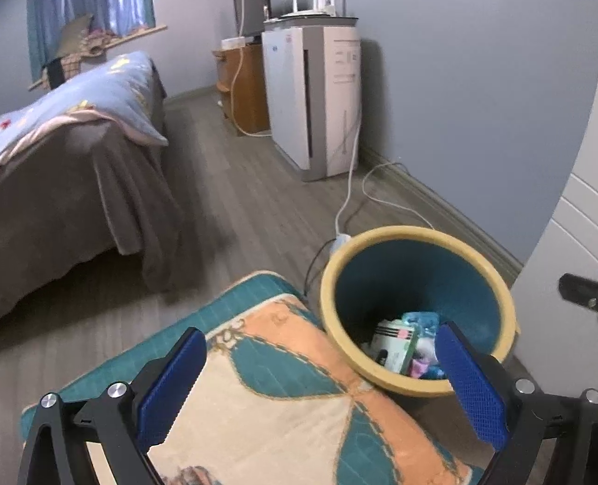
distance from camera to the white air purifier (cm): 83
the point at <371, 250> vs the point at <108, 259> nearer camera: point at <371, 250>
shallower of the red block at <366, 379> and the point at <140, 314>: not found
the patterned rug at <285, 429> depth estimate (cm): 24
